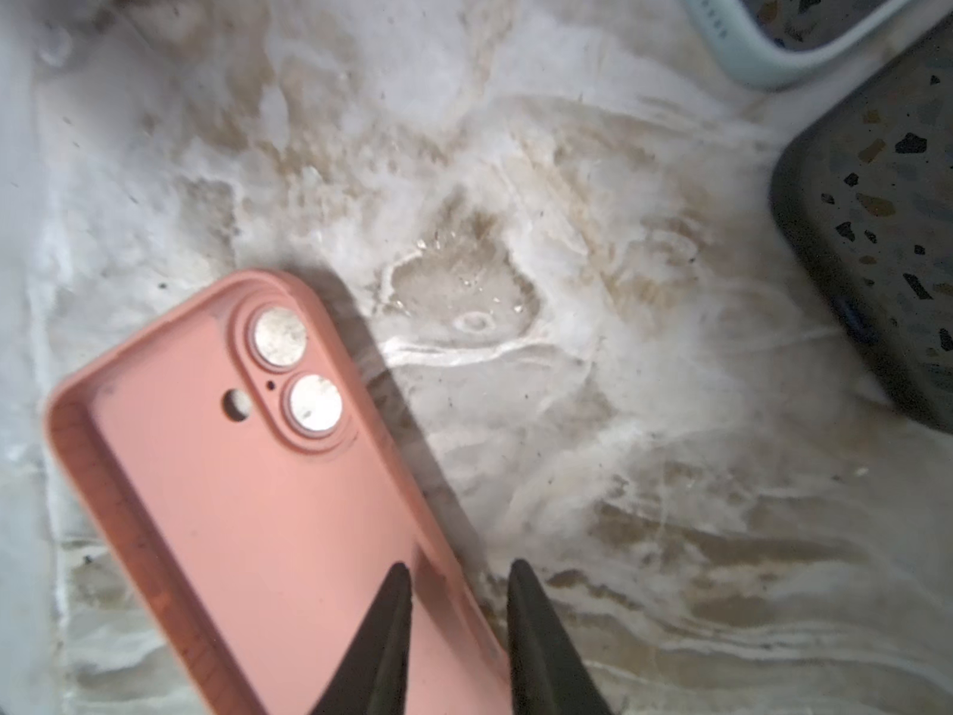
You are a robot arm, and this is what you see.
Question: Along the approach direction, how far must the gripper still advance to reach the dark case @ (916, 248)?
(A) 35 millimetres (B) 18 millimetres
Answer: (B) 18 millimetres

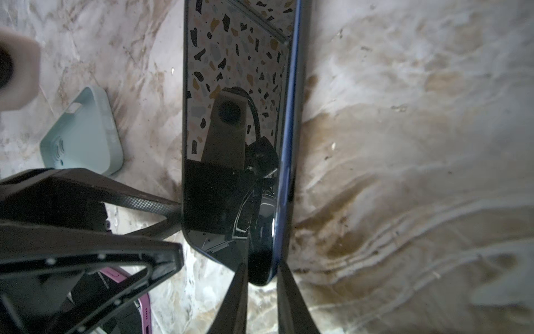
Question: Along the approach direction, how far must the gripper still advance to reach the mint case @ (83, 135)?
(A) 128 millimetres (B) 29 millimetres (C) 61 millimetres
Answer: (A) 128 millimetres

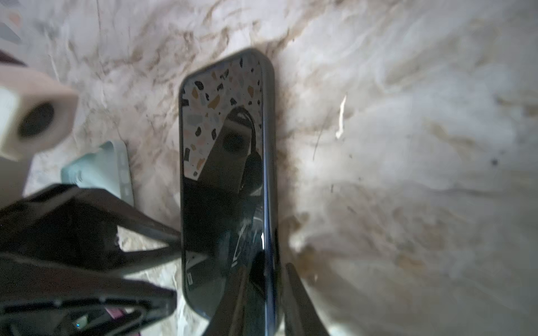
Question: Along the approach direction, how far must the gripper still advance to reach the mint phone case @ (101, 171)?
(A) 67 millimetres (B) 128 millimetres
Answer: (B) 128 millimetres

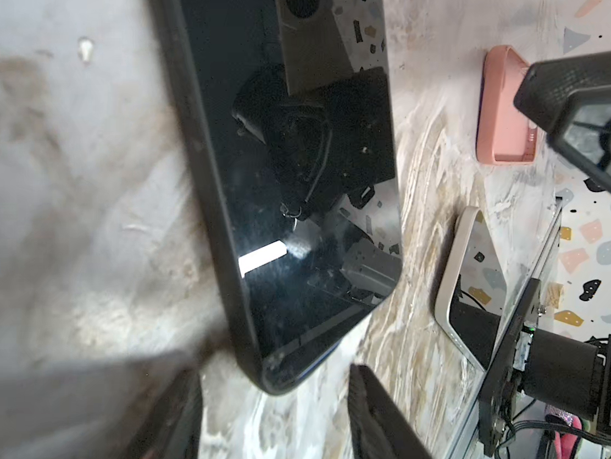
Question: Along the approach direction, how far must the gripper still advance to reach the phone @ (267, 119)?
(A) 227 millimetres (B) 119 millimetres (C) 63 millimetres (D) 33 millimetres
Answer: (D) 33 millimetres

